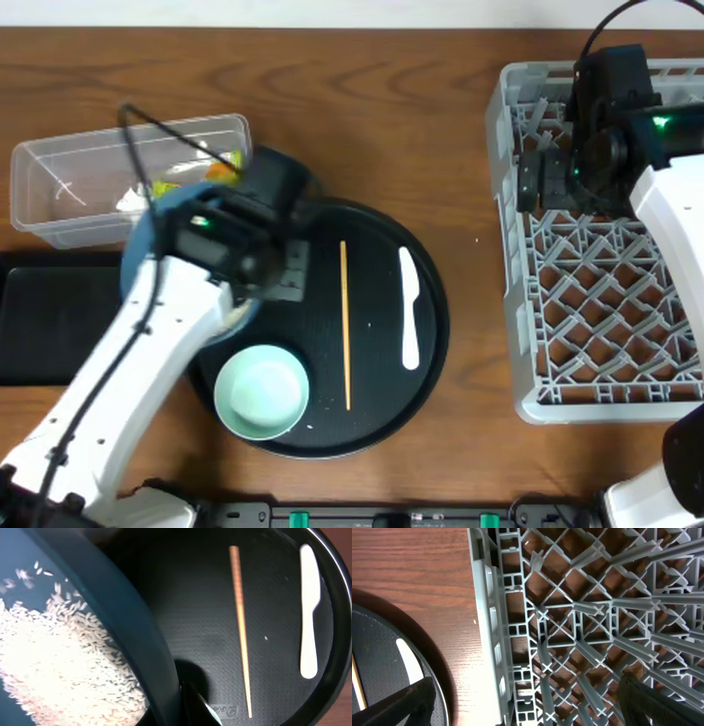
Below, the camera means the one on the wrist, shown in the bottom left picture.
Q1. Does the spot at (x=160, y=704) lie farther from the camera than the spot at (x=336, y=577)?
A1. no

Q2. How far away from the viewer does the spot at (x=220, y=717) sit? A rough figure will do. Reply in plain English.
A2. It's about 10 in away.

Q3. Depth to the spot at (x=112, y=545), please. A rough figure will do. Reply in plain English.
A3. Roughly 8 in from the viewpoint.

